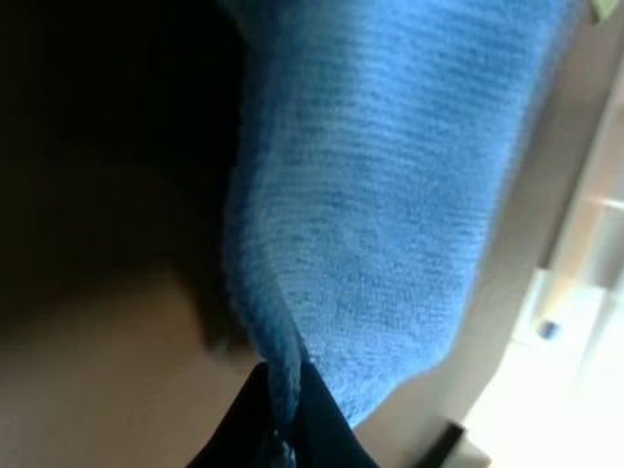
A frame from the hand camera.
what is distance of the point at (259,243) to the camera
(in cm)
12.1 cm
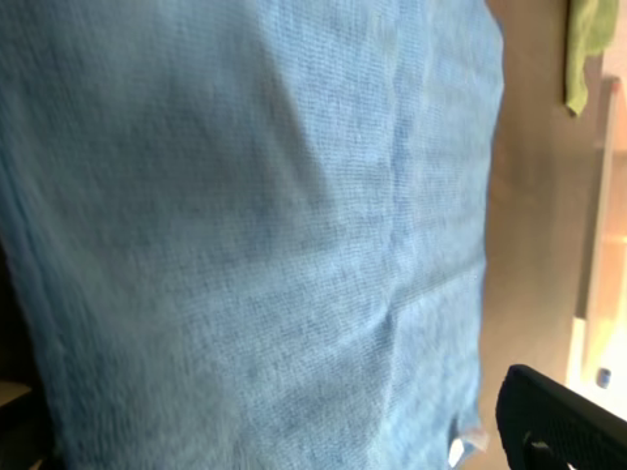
what is distance of the point at (367,89) to the camera
(in cm)
16.8 cm
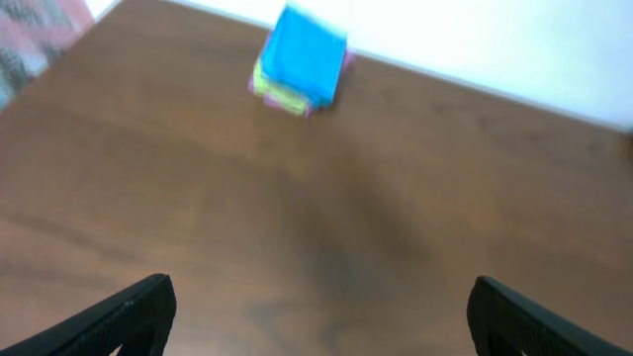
what is distance of the point at (159,28) to the camera
(in cm)
66.6 cm
